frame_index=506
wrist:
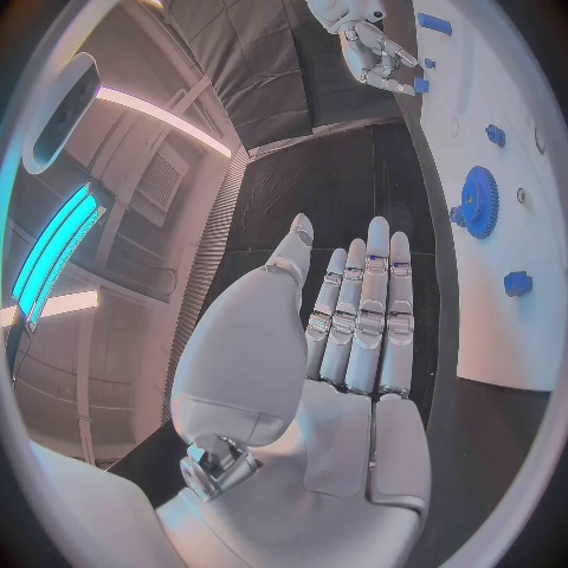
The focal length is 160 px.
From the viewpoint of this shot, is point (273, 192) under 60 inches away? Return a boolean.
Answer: true
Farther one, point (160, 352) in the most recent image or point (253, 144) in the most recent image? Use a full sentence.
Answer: Of point (160, 352) in the most recent image and point (253, 144) in the most recent image, the more distant from the viewpoint is point (160, 352) in the most recent image.
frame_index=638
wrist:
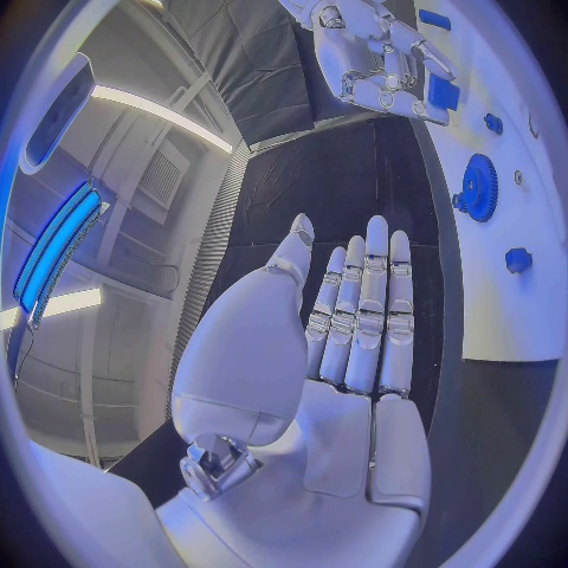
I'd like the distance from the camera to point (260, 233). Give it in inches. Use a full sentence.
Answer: Point (260, 233) sits 41.3 inches from the camera.
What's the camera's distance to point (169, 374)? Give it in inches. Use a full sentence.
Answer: The camera's distance to point (169, 374) comes out to 58.7 inches.
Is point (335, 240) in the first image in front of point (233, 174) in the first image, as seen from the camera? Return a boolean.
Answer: true
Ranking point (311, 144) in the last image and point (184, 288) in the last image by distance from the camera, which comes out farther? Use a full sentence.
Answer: Depth comparison of point (311, 144) in the last image and point (184, 288) in the last image: the farther is point (184, 288) in the last image.
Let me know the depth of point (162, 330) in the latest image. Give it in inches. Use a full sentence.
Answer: In camera coordinates, point (162, 330) in the latest image has a depth of 61.0 inches.
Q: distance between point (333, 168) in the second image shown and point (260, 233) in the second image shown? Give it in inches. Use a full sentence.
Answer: Going straight from point (333, 168) in the second image shown to point (260, 233) in the second image shown covers 22.5 inches.
